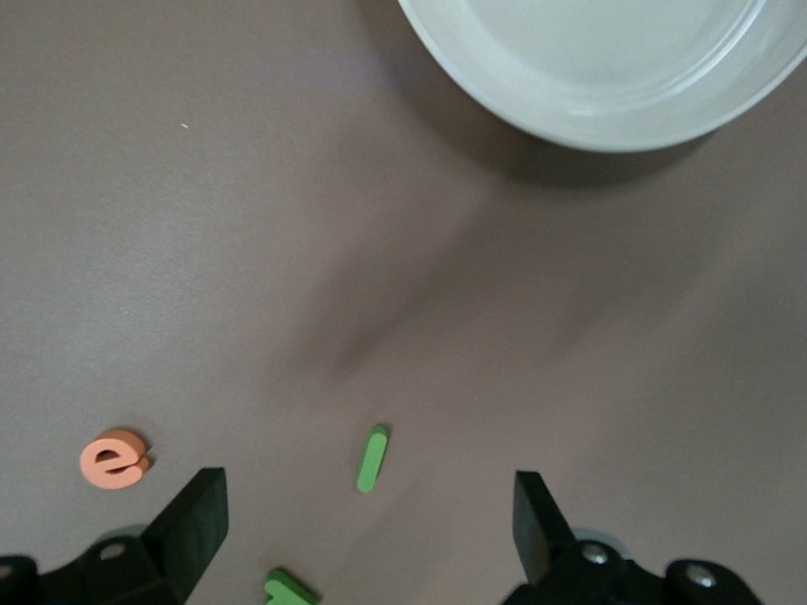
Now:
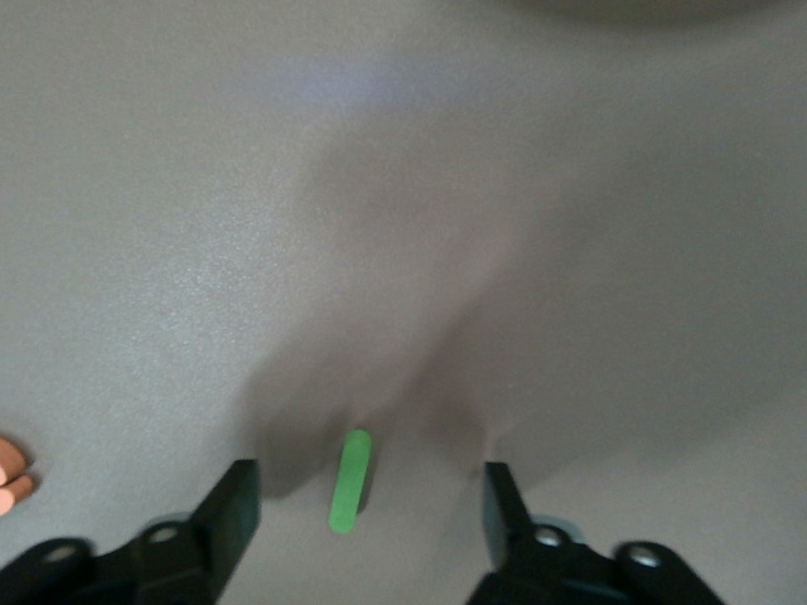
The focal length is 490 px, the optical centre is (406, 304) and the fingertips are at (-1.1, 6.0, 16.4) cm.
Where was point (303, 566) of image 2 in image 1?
[335, 514]
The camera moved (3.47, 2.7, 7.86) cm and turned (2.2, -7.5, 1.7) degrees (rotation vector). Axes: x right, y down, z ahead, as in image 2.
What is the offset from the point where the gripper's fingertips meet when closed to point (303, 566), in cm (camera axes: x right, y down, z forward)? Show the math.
In image 1: (335, 514)
Lens distortion: small
Corrected for the turn = (335, 514) rotated by (-2.2, 7.5, -1.7) degrees = (406, 536)
Shift in x = 406 - 303 = 103 px
Pixels from centre = 406 - 406 = 0 px
Depth = (focal length × move right - pixels from centre × move ahead) / shift = (490 × 3.47 - 0 × 7.86) / 103 = (1700.3 - 0) / 103 = 1700.3 / 103 = 16.5 cm
Right of the camera = (x - centre x) × depth / focal length = (303 - 406) × 16.5 / 490 = -3.5 cm
Down from the camera = (y - centre y) × depth / focal length = (566 - 304) × 16.5 / 490 = 8.8 cm
Offset = (right, down, depth) - fingertips = (-3.5, 8.8, 16.5) - (-1.1, 6.0, 16.4) = (-2.4, 2.8, 0.1) cm
Between the fingers? no
